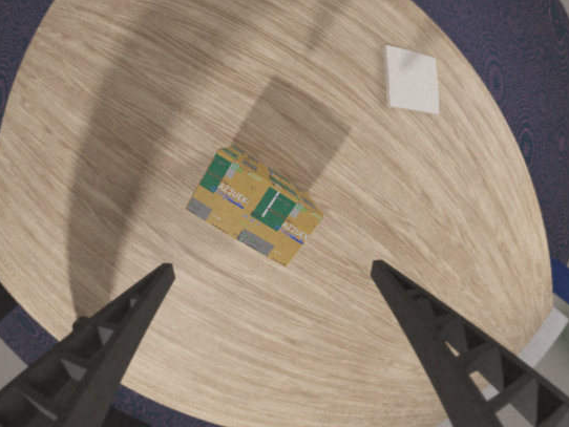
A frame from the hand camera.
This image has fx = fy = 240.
Input: Checking: how far is the box at pixel (x=254, y=205) from my camera right now, in centimeters? Reply in plain English.
Output: Estimated at 16.6 centimeters.
Input: Checking: how far is the tile at pixel (x=411, y=81) from my camera right now, in centimeters? Reply in plain English.
Output: Estimated at 21.3 centimeters.
Input: Checking: how far is the spot at (x=481, y=126) from my camera right now, in centimeters? Reply in plain English.
Output: Estimated at 24.2 centimeters.
Input: Checking: how far is the spot at (x=99, y=197) from my camera right now, in centimeters? Reply in plain English.
Output: Estimated at 23.0 centimeters.
Input: Checking: how far is the spot at (x=154, y=22) from my camera right now, in centimeters? Reply in plain English.
Output: Estimated at 17.4 centimeters.
